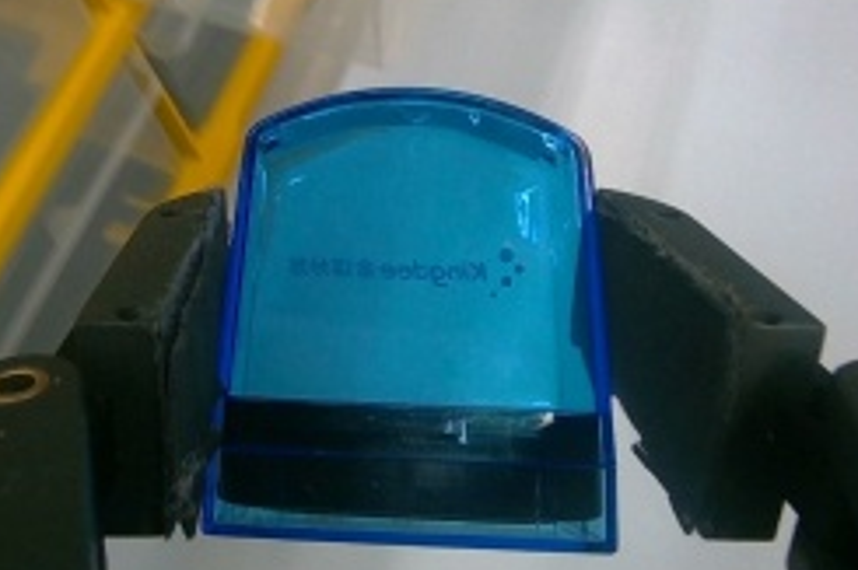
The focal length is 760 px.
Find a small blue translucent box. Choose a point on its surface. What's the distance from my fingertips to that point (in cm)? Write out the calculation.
Where the fingertips would meet: at (408, 250), depth ≈ 11.4 cm
Small blue translucent box: at (418, 400), depth ≈ 8.1 cm
Forward = object depth − fingertip depth = 8.1 − 11.4 = -3.3 cm
Right of the fingertips ≈ -0.2 cm
Down from the fingertips ≈ 1.4 cm
Distance = √(forward² + right² + down²) = √((-3.3)² + (-0.2)² + 1.4²) = 3.6 cm
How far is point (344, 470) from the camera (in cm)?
7.8
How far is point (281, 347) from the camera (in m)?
0.084
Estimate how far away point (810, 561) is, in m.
0.066
